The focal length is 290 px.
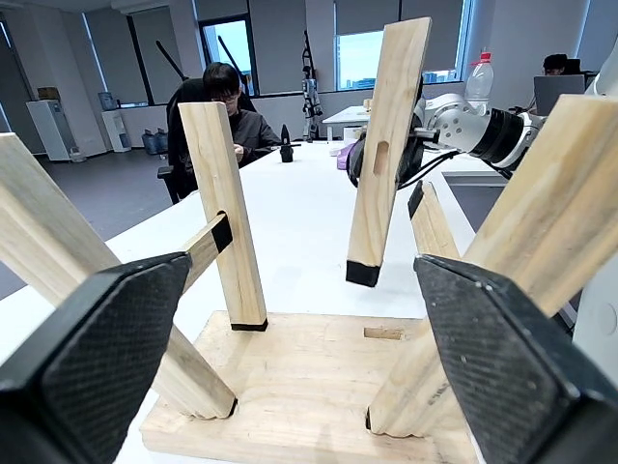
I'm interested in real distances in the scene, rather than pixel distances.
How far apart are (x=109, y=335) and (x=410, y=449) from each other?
203 millimetres

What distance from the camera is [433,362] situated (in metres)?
0.14

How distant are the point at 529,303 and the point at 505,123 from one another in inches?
16.08

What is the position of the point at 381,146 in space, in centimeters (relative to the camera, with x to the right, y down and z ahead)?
(6.8, -9.3, 27.1)

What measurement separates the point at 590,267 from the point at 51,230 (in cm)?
19.9

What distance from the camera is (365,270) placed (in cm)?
31.5

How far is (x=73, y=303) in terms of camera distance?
6.1 cm

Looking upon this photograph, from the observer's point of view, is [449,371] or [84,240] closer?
[449,371]

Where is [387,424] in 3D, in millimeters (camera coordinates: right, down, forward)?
(52, 115, 190)

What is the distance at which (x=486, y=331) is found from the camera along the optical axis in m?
0.06

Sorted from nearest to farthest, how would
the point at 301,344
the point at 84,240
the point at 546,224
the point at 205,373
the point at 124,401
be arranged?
the point at 124,401
the point at 546,224
the point at 84,240
the point at 205,373
the point at 301,344

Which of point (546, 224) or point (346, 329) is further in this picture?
point (346, 329)

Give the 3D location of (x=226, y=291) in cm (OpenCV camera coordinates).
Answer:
(-8.2, 4.5, 29.2)

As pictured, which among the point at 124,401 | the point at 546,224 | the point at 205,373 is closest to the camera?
the point at 124,401

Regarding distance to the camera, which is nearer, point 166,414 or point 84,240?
point 84,240

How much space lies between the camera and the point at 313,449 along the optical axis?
197mm

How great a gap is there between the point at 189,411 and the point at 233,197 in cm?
16.8

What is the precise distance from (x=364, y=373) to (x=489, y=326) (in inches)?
8.03

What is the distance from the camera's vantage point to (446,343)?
0.262ft

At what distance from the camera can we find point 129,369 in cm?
6.8

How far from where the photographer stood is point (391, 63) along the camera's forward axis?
0.25 m

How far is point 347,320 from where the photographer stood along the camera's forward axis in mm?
305
